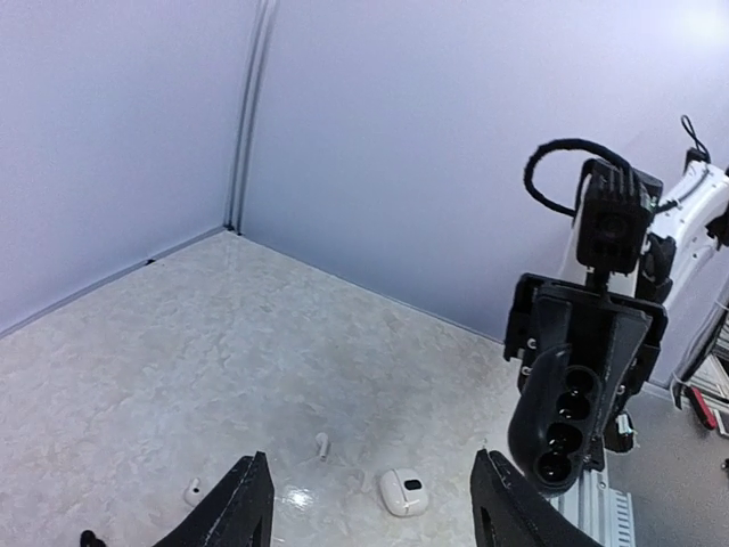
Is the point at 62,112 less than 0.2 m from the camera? nope
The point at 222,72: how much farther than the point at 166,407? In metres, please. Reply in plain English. That's about 0.274 m.
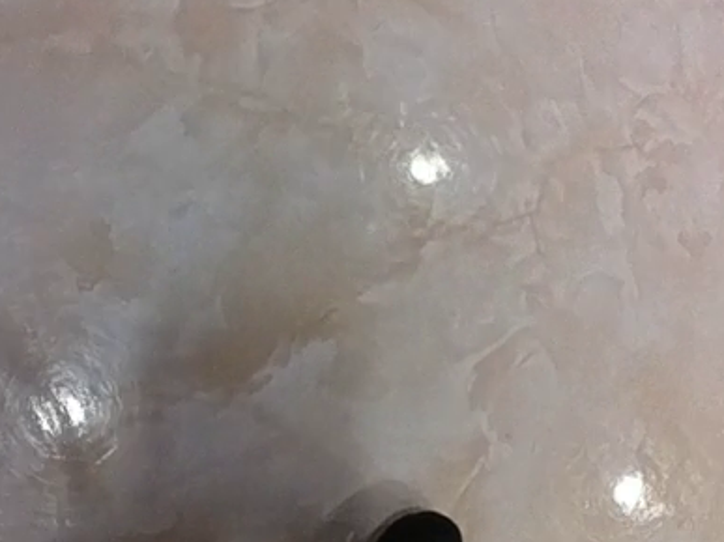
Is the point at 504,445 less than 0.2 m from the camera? yep
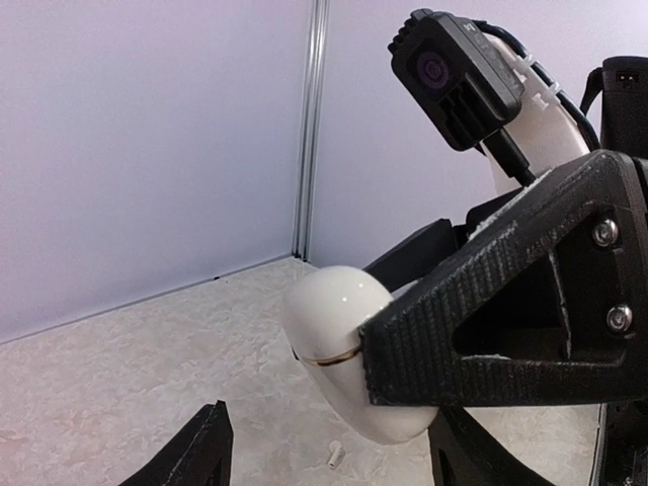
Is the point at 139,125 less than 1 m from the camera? yep
